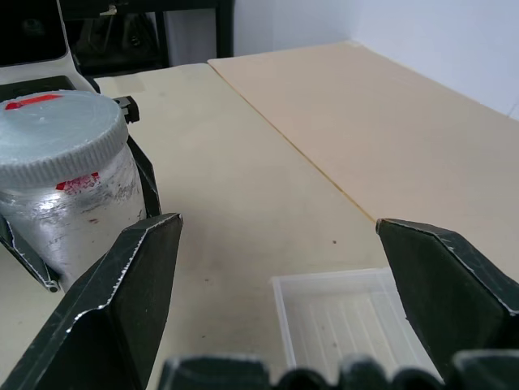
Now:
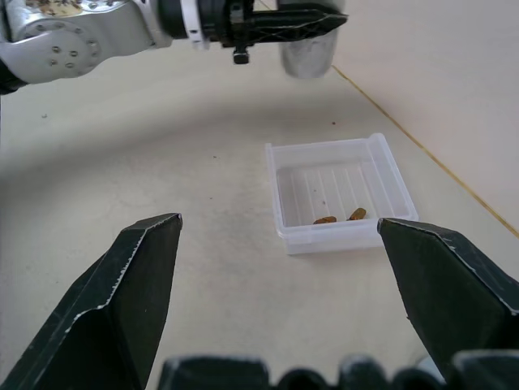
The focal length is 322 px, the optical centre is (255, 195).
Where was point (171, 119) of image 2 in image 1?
hidden
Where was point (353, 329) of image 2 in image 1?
out of view
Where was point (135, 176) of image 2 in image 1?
hidden
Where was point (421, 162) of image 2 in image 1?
hidden
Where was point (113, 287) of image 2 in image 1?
on the gripper
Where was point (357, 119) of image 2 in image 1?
[359, 240]
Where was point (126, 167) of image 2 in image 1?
hidden
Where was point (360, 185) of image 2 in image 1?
[372, 322]
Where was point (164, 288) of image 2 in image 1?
on the gripper
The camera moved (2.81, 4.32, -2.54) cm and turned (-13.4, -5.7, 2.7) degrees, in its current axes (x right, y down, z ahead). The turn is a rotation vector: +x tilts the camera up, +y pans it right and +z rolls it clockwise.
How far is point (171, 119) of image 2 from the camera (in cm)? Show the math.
Match in image 1: hidden, so can't triangulate
Depth by eye ≈ 33.9 cm
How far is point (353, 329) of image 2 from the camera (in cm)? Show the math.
Match in image 1: out of view, so can't triangulate
Depth by eye ≈ 20.8 cm
